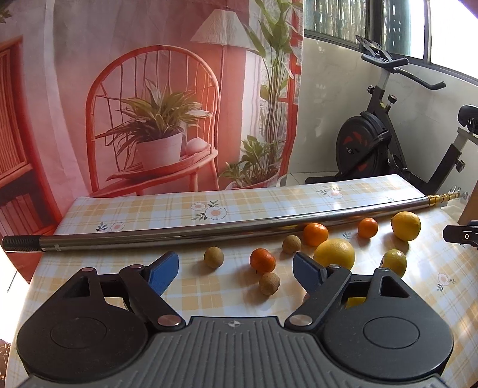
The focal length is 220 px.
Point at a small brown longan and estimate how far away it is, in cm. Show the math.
Pixel: (269, 284)
Opposite edges: (263, 294), (274, 273)
Apparent span = √((274 - 263)² + (294 - 273)²) = 24 px
True span ≈ 2.9 cm
Depth = focal length · true span / apparent span = 220 · 2.9 / 24 = 26.6 cm
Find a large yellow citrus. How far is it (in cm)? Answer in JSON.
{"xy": [335, 253], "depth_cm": 25.9}
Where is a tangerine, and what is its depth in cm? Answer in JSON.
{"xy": [262, 261], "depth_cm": 27.9}
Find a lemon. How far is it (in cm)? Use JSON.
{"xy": [405, 225], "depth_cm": 31.5}
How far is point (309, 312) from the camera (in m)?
0.064
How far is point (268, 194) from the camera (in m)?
0.466
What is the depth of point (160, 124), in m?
0.543
